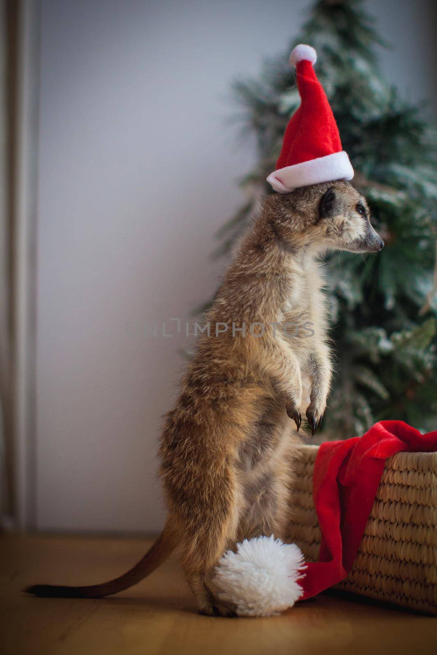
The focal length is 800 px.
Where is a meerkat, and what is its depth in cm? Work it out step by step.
Position in the image: (250, 388)
Edge pixels: (198, 607), (329, 185)
Size in the image = sqrt((329 - 198)^2 + (607 - 185)^2) = 442 px
Physical size: about 29.4 cm
Depth = focal length * physical size / size in the image = 800 * 29.4 / 442 = 53.2 cm
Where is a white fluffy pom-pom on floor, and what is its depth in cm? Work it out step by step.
Position in the image: (261, 576)
Edge pixels: (216, 591), (304, 564)
Size in the image = sqrt((304 - 216)^2 + (591 - 564)^2) = 92 px
Physical size: about 5.7 cm
Depth = focal length * physical size / size in the image = 800 * 5.7 / 92 = 49.6 cm
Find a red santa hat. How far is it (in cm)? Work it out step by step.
Position in the image: (309, 134)
Edge pixels: (308, 45), (309, 184)
Size in the image = sqrt((309 - 308)^2 + (184 - 45)^2) = 139 px
Physical size: about 9.5 cm
Depth = focal length * physical size / size in the image = 800 * 9.5 / 139 = 54.7 cm
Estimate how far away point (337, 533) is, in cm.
51.7
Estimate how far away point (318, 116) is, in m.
0.55
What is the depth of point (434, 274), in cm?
72.3
